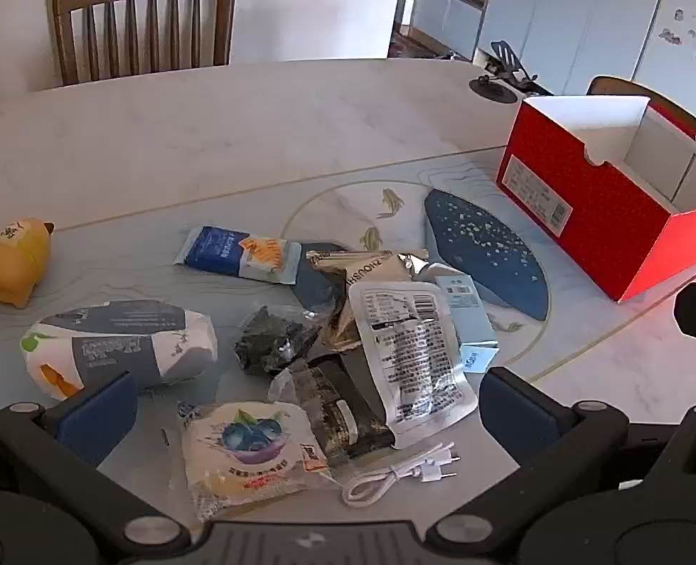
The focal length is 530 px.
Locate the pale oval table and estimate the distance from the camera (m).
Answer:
[187,127], 0.556 m

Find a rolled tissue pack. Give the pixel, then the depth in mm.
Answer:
(119, 347), 262 mm

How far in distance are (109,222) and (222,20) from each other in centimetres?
91.8

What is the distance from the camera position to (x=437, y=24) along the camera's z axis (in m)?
2.88

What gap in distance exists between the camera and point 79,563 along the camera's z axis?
0.05 metres

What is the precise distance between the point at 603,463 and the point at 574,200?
0.45 meters

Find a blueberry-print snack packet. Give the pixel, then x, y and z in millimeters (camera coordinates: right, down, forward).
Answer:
(243, 449), at (-53, 87, 263)

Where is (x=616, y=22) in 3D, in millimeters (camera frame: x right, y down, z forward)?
(1199, -1105, 1906)

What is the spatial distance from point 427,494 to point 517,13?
2.66m

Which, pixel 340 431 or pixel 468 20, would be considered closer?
pixel 340 431

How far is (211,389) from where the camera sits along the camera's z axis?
13.00 inches

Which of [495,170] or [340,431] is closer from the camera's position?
[340,431]

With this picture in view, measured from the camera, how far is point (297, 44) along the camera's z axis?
4.540 feet

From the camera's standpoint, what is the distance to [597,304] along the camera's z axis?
454 millimetres

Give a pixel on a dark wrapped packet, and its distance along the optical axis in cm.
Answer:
(350,412), 30.9 cm

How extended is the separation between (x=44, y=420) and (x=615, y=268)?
0.48 meters

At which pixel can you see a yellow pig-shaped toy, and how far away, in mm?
(15, 260), 326 mm

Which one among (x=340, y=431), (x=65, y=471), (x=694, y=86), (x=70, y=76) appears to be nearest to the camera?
(x=65, y=471)

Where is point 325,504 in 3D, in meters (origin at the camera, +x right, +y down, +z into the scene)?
(-0.011, 0.128, 0.286)

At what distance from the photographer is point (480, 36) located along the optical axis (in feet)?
8.60

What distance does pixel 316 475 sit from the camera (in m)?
0.27

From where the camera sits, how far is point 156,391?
32.1cm

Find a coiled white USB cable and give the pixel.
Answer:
(396, 472)
